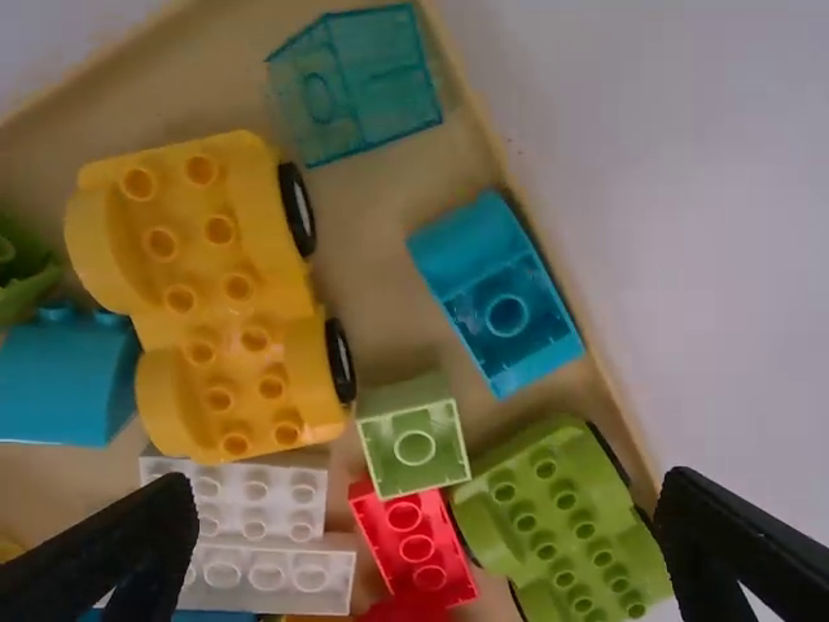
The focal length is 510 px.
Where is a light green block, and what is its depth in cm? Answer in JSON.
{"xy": [415, 445], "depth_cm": 16.9}
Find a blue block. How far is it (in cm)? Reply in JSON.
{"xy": [499, 296], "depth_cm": 15.3}
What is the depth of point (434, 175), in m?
0.160
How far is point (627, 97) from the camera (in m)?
0.164
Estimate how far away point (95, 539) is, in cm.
6.7
